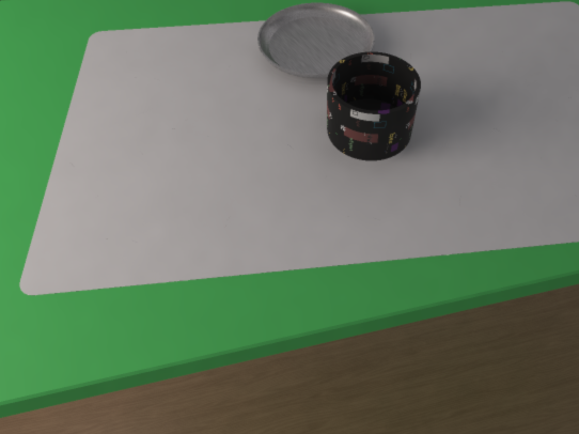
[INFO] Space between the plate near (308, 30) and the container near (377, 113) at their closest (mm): 34 millimetres
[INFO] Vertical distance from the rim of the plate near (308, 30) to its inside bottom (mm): 12 millimetres
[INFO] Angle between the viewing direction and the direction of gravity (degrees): 34°
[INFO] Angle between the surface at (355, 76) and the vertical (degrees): 0°
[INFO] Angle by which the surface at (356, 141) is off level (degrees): 90°
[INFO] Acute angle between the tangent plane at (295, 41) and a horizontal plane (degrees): 0°
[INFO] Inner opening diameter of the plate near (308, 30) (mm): 135 millimetres
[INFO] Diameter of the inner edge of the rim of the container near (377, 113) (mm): 80 millimetres
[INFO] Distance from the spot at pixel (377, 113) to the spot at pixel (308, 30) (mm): 228 millimetres
